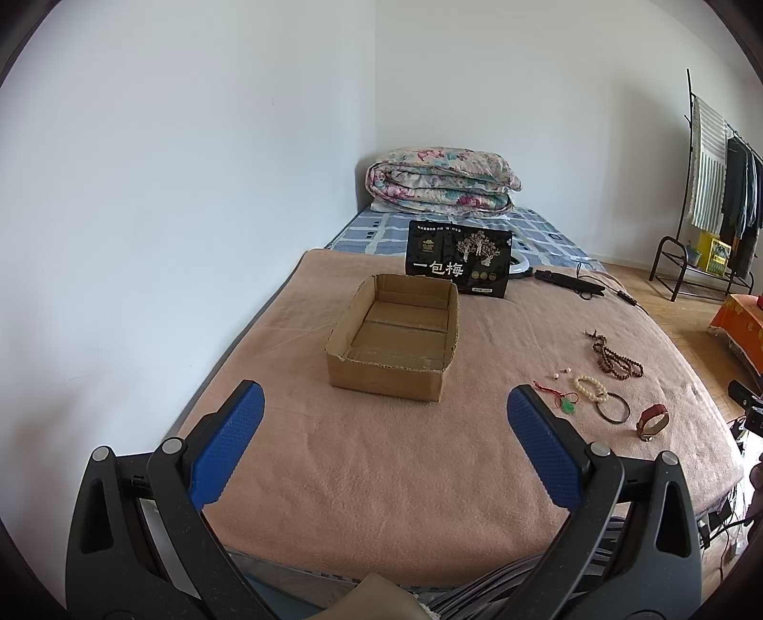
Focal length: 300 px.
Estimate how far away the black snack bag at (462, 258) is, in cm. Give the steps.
Actual size ≈ 23.3 cm
Edge pixels: (406, 251), (509, 264)
Size in pixels = sqrt((509 - 406)^2 + (264 - 251)^2) = 104 px
Distance from the camera = focal length * actual size / size in pixels = 300 * 23.3 / 104 = 67.2 cm
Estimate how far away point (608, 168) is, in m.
1.424
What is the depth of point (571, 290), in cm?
67.2
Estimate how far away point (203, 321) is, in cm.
41.3
